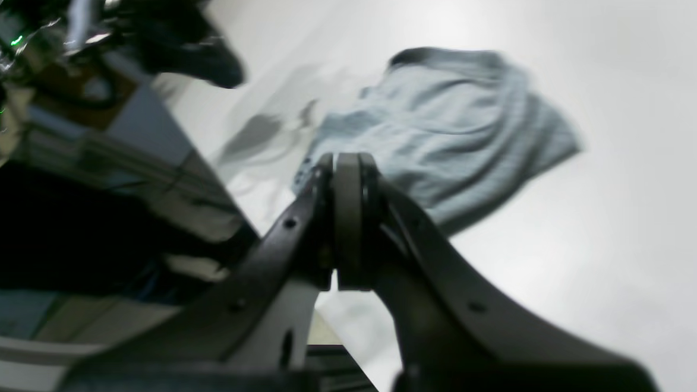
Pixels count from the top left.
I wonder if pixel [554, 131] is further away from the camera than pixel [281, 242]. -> yes
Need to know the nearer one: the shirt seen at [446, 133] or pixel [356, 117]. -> the shirt seen at [446, 133]
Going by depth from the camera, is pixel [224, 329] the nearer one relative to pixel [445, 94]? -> yes
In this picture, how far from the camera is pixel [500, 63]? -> 32.0 cm
